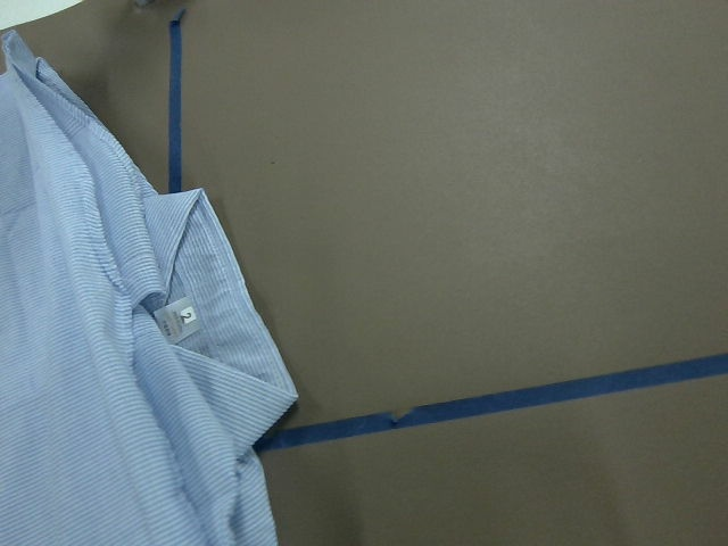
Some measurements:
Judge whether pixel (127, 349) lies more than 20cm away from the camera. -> yes
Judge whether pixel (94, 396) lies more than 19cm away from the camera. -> yes
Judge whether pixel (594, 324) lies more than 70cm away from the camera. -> no
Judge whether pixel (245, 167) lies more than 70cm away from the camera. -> no
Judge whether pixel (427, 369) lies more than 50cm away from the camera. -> no
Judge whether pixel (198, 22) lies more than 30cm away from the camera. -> yes
